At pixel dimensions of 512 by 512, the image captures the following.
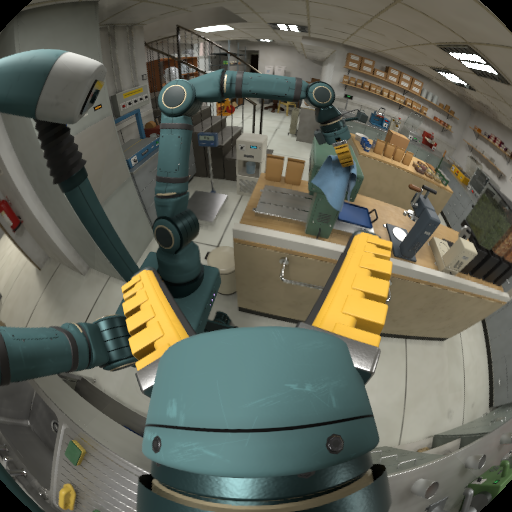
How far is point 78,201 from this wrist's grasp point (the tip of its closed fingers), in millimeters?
341

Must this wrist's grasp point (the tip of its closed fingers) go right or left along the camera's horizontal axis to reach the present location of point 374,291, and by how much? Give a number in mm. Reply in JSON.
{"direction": "right", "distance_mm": 45}

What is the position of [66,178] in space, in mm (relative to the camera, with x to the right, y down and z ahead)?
(-291, -119, 202)

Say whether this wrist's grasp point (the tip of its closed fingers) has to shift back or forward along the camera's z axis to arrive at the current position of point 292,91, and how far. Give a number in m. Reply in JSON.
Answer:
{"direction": "forward", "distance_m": 0.238}

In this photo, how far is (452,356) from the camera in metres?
1.27

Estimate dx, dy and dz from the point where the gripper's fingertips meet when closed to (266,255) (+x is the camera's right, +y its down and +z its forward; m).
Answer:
(0.051, -0.011, 0.846)

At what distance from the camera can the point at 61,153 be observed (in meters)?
0.18

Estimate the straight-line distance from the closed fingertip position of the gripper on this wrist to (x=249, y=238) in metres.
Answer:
0.79

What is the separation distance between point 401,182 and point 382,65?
9.066 feet

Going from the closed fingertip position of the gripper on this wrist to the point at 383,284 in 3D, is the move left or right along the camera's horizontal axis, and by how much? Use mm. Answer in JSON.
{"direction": "right", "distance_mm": 50}

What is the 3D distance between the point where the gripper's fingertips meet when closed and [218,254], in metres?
1.38

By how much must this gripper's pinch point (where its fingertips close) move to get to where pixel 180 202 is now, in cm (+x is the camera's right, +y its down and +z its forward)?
(-19.8, -15.0, 38.7)

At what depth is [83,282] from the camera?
1.65 meters

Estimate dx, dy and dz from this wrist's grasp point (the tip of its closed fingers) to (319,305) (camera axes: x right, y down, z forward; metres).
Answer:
(0.025, 0.010, -0.048)

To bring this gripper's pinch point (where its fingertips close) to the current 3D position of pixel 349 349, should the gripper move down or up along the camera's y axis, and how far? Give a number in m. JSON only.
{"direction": "down", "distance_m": 0.018}

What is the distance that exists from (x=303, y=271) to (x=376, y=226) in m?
0.52

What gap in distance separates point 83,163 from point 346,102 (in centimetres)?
418.0

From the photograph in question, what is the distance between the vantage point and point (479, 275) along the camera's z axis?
80.0 cm

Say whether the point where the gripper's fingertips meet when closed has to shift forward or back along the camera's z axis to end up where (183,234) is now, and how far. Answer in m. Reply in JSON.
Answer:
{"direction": "forward", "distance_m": 0.404}

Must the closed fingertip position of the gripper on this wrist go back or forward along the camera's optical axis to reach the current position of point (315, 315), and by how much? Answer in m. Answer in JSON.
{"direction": "back", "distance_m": 0.051}
